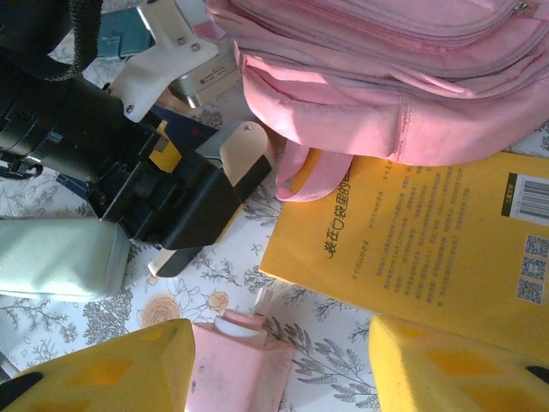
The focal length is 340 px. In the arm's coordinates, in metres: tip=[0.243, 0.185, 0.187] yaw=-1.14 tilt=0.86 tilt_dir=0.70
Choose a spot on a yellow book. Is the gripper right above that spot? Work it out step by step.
Yellow book: at (429, 240)
Spot straight below the gripper: (349, 337)
Offset right in the image: about 0.064 m
Offset up in the image: about 0.063 m
Image right, in the arm's axes = (cos(yaw), sin(yaw)) = (cos(-1.14), sin(-1.14)) = (0.418, -0.909)
Image up, in the arm's axes = (-sin(yaw), cos(yaw)) = (0.909, 0.418)
Move = offset right * image right + offset up * image up = 0.064 * (0.418, -0.909) + 0.063 * (0.909, 0.418) = (0.084, -0.032) m
Target = tip + move = (0.243, 0.185) + (0.084, -0.032) = (0.327, 0.153) m
Distance to move = sqrt(0.084^2 + (-0.032)^2) = 0.090 m
Lined up (within 0.02 m)? 0.090 >= 0.02, so no
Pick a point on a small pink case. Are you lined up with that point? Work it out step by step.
Small pink case: at (240, 365)
Spot straight below the gripper: (349, 337)
Offset right in the image: about -0.054 m
Offset up in the image: about -0.015 m
Image right, in the arm's axes = (cos(yaw), sin(yaw)) = (cos(-1.14), sin(-1.14)) = (0.418, -0.909)
Image up, in the arm's axes = (-sin(yaw), cos(yaw)) = (0.909, 0.418)
Move = offset right * image right + offset up * image up = -0.054 * (0.418, -0.909) + (-0.015) * (0.909, 0.418) = (-0.036, 0.043) m
Target = tip + move = (0.243, 0.185) + (-0.036, 0.043) = (0.207, 0.228) m
Distance to move = sqrt((-0.036)^2 + 0.043^2) = 0.056 m
Lined up (within 0.02 m)? 0.056 >= 0.02, so no
